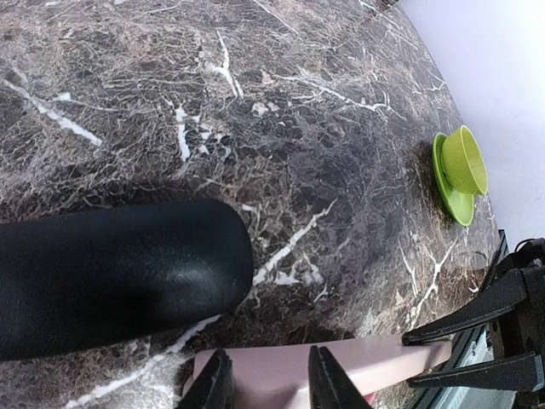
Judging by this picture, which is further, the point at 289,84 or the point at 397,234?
the point at 397,234

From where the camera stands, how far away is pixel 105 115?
0.156 metres

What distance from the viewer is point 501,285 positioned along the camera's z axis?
0.124 meters

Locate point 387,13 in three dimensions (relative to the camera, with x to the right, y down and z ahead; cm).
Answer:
(26.2, -41.1, 49.3)

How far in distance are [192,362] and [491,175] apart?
0.790 meters

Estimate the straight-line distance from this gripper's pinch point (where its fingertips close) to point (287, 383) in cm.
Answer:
1.4

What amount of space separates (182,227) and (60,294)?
0.208 ft

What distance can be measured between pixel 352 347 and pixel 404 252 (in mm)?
174

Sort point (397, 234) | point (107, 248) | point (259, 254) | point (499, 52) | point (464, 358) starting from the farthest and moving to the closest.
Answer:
point (499, 52) > point (464, 358) > point (397, 234) > point (259, 254) > point (107, 248)

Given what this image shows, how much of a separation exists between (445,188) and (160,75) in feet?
1.299

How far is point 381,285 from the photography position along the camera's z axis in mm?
253

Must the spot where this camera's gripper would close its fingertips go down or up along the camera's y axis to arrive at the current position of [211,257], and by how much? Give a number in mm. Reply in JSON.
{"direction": "up", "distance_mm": 29}

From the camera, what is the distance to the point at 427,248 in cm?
31.8

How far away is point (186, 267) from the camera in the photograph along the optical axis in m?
0.127

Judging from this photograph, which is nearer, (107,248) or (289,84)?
(107,248)

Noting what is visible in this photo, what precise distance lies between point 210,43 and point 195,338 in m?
0.219

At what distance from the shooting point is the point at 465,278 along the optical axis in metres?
0.375

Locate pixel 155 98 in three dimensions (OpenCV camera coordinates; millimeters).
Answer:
(-73, -71, 177)

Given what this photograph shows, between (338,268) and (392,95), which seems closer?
(338,268)

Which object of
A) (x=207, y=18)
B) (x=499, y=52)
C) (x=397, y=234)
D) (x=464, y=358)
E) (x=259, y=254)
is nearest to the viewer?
(x=259, y=254)

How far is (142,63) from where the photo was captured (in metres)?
0.176

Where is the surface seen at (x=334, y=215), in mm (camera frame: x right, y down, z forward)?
(57, 8, 239)

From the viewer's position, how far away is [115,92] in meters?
0.162

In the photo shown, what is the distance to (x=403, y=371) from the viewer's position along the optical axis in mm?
123

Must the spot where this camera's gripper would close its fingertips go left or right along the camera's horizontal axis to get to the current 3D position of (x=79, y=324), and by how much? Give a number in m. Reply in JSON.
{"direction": "left", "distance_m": 0.079}

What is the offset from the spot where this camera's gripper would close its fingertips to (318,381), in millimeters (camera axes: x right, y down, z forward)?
(14, 0, -14)

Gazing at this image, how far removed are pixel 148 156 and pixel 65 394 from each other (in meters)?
0.147
